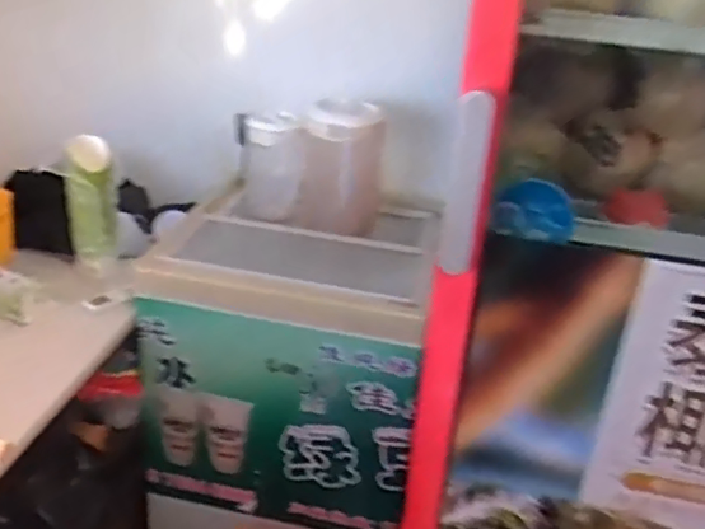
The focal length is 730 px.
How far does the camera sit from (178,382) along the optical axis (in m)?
1.498

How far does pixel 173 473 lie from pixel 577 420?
924mm

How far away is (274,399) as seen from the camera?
148.2 centimetres

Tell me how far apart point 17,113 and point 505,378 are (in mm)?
1642

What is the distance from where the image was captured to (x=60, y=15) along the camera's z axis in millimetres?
1896

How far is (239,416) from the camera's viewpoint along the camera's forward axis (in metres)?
1.505

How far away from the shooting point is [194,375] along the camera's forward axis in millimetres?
1489

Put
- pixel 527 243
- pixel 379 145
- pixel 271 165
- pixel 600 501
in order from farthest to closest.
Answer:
pixel 271 165
pixel 379 145
pixel 600 501
pixel 527 243

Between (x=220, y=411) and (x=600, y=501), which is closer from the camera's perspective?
(x=600, y=501)

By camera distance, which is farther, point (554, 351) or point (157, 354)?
point (157, 354)

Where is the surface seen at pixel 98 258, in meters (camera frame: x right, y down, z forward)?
(-0.538, -0.012, 1.548)

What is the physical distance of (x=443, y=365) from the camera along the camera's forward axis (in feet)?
3.573

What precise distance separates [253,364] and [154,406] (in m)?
0.247

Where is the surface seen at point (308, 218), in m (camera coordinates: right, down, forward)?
(-0.098, -0.104, 1.635)

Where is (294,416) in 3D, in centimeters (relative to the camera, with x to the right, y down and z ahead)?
(-11.8, 30.9, 148.6)

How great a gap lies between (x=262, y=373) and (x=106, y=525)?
481 mm

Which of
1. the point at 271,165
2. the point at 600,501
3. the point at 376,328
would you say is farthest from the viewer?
the point at 271,165

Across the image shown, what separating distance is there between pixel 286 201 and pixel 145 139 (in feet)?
1.999

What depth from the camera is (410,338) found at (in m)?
1.337

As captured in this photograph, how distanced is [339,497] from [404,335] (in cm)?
42.9

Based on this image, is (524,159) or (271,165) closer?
(524,159)

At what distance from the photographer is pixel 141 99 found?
2.010 m

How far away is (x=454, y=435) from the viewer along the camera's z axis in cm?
112.6
